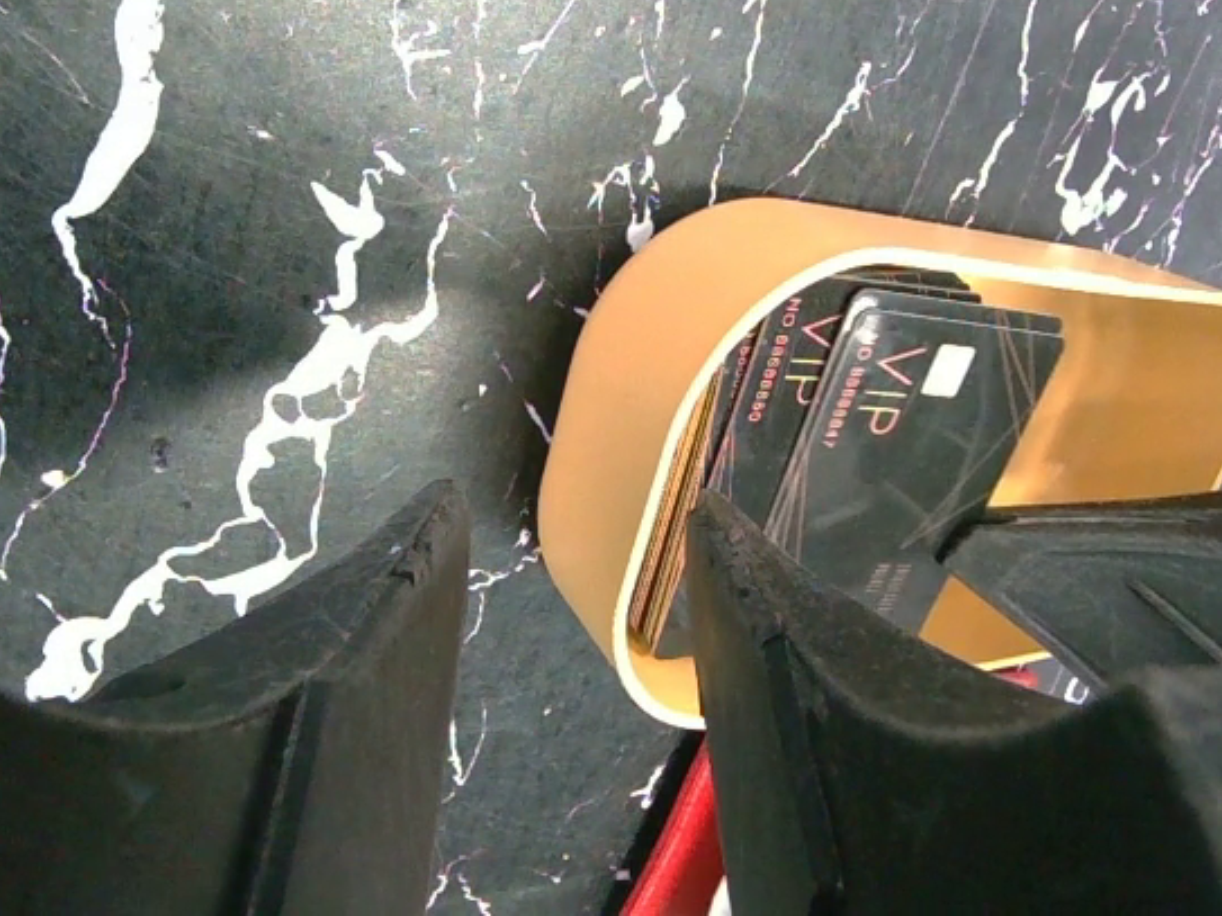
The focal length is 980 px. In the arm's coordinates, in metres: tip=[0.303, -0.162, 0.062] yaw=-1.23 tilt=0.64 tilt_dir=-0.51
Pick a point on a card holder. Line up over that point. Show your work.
Card holder: pixel (1144, 408)
Where the gripper would land: (458, 382)
Gap right in the image ≈ 0.192 m
Gap up in the image ≈ -0.045 m
Image right, in the arm's axes = (cos(yaw), sin(yaw)) = (cos(-1.23), sin(-1.23)) = (0.334, -0.942)
Image up, in the arm's axes = (-sin(yaw), cos(yaw)) = (0.942, 0.334)
Move = gap right × image right + gap up × image up = 0.192 × (0.334, -0.942) + (-0.045) × (0.942, 0.334) = (0.022, -0.196) m
Target = tip + move = (0.303, -0.162) + (0.022, -0.196) = (0.325, -0.358) m
Length of the move = √(0.022² + (-0.196)²) = 0.197 m
Lined up to begin with (within 0.02 m)? 0.197 ≥ 0.02, so no
